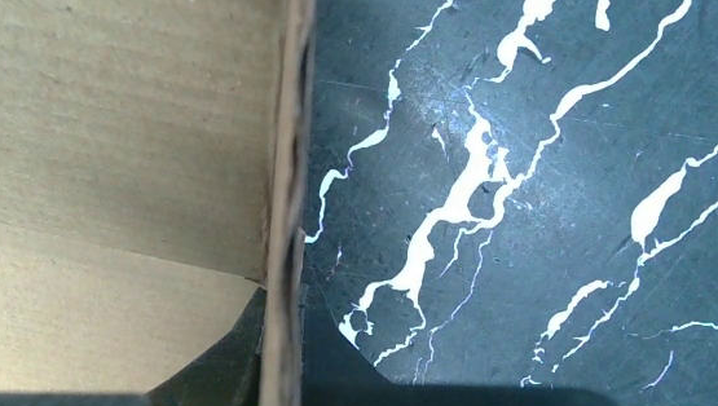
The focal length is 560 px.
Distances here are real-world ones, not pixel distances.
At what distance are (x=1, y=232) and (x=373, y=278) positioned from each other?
12.4cm

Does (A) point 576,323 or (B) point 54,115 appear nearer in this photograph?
(B) point 54,115

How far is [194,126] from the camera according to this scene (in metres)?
0.173

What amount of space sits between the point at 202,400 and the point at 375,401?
0.046 metres

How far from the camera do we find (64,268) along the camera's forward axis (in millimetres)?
177

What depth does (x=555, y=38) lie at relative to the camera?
183mm

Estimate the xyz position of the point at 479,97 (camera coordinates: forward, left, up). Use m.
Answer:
(0.185, -0.038, 0.033)

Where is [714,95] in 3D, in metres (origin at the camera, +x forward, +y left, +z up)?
(0.185, -0.111, 0.034)

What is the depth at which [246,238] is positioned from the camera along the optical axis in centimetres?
17.9

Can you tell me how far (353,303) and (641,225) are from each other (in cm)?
9.7

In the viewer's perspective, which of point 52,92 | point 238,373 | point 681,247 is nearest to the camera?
point 238,373

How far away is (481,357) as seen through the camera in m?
0.194

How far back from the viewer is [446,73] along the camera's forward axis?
0.184 metres

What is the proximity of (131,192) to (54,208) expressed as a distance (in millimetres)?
26

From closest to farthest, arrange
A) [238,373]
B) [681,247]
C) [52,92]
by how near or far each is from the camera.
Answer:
1. [238,373]
2. [52,92]
3. [681,247]

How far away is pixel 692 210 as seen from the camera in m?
0.188

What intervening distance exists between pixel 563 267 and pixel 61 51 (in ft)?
0.571

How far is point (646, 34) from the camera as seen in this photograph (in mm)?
183

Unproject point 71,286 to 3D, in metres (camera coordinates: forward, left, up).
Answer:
(0.179, 0.096, -0.028)

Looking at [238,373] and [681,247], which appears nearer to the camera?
[238,373]

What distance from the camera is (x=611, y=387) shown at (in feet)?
0.639

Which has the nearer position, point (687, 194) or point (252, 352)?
point (252, 352)

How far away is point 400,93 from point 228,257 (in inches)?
3.03
